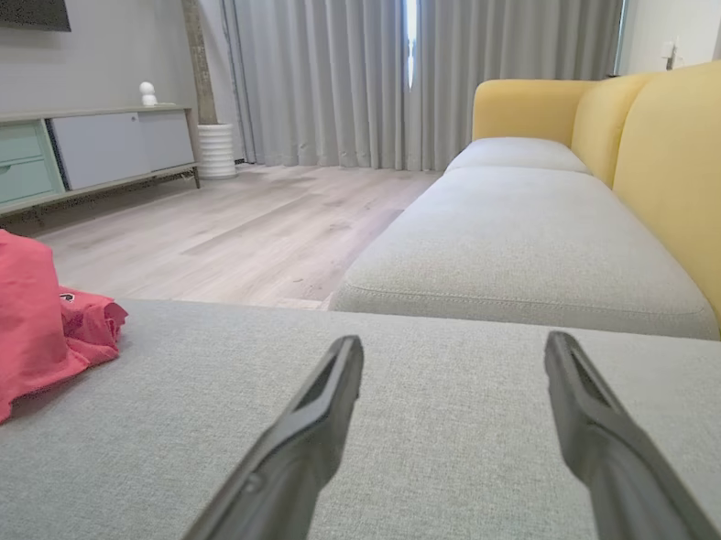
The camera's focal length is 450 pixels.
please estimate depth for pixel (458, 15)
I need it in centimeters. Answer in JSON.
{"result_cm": 324.7}
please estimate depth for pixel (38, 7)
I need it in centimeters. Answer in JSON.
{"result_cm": 241.3}
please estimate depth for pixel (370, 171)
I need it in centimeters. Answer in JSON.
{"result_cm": 365.0}
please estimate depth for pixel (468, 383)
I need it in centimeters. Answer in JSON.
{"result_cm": 33.1}
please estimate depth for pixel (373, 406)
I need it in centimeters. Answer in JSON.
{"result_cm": 31.2}
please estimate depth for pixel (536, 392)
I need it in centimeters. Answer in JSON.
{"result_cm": 31.6}
